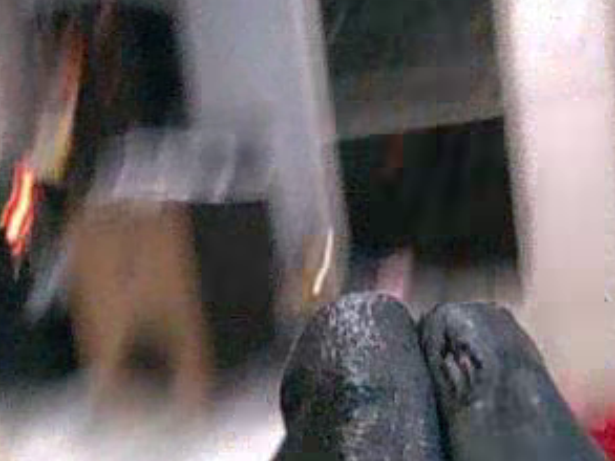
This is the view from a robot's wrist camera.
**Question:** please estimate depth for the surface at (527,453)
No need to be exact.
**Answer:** From where the picture was taken, the surface at (527,453) is about 65 millimeters away.

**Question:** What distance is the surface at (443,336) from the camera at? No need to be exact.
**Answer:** In this image, the depth of the surface at (443,336) is roughly 83 millimeters.

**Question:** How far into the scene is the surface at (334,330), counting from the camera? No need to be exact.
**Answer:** From the lens, the surface at (334,330) is about 83 millimeters away.

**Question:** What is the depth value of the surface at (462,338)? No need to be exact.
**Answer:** The range from the camera to the surface at (462,338) is 81 millimeters.

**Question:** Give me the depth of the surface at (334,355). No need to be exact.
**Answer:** The depth at the surface at (334,355) is 78 millimeters.

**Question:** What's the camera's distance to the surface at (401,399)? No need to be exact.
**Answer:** In this image, the depth of the surface at (401,399) is roughly 71 millimeters.

